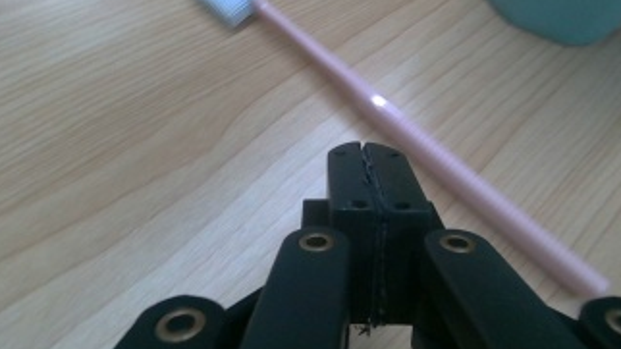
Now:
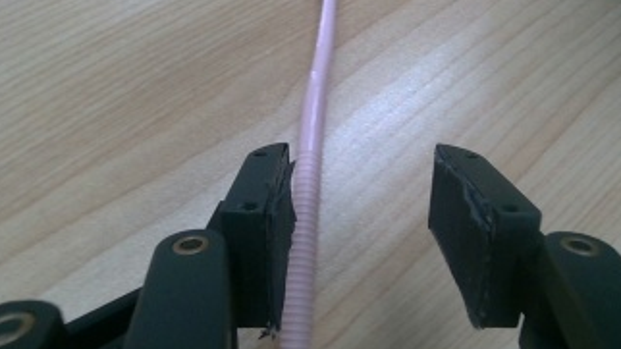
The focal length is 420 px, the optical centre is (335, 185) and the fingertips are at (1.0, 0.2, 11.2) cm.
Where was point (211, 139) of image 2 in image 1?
[144, 178]
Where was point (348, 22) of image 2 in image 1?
[283, 64]
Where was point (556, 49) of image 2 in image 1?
[478, 88]
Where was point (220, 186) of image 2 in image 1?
[152, 224]
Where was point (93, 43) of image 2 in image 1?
[25, 84]
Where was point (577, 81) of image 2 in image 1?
[498, 117]
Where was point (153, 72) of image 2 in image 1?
[88, 112]
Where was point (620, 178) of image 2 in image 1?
[542, 203]
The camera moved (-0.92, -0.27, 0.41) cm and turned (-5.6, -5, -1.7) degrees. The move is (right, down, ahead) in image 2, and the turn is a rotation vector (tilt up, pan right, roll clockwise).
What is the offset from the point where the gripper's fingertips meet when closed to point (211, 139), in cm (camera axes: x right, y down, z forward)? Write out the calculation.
In image 1: (144, 178)
Lens distortion: small
With the camera's turn undone = (144, 178) rotated by (5.6, 5, 1.7) degrees = (186, 133)
Disparity in x = 186 - 211 = -25 px
Pixels from centre = 186 - 335 = -149 px
Depth = (focal length · move right - pixels from centre · move ahead) / disparity = (420 · (-0.92) - (-149) · 0.41) / (-25) = (-386.4 - (-61.09)) / (-25) = -325.31 / (-25) = 13.0 cm
Right of the camera = (x - centre x) · depth / focal length = (211 - 335) · 13.0 / 420 = -3.8 cm
Down from the camera = (y - centre y) · depth / focal length = (139 - 185) · 13.0 / 420 = -1.4 cm
From the fingertips = (right, down, depth) - fingertips = (-3.8, -1.4, 13.0) - (1.0, 0.2, 11.2) = (-4.8, -1.6, 1.8) cm
Between the fingers? no
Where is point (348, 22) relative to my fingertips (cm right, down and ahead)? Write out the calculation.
In image 1: (283, 64)
Lens distortion: small
With the camera's turn undone = (283, 64) rotated by (5.6, 5, 1.7) degrees = (323, 18)
Disparity in x = 323 - 348 = -25 px
Pixels from centre = 323 - 335 = -12 px
Depth = (focal length · move right - pixels from centre · move ahead) / disparity = (420 · (-0.92) - (-12) · 0.41) / (-25) = (-386.4 - (-4.92)) / (-25) = -381.48 / (-25) = 15.3 cm
Right of the camera = (x - centre x) · depth / focal length = (348 - 335) · 15.3 / 420 = 0.5 cm
Down from the camera = (y - centre y) · depth / focal length = (22 - 185) · 15.3 / 420 = -5.9 cm
From the fingertips = (right, down, depth) - fingertips = (0.5, -5.9, 15.3) - (1.0, 0.2, 11.2) = (-0.5, -6.1, 4.1) cm
Between the fingers? no
